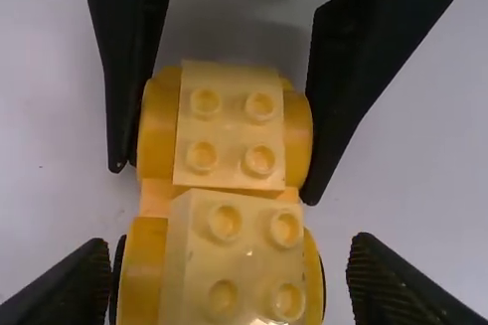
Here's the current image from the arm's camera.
1. What lateral correction lines the TCP up with the yellow car at column 252, row 312, in centimetres?
right: 0.5 cm
2. What's the distance from my viewpoint to the yellow car at column 252, row 312, in centimetres?
9.1 cm
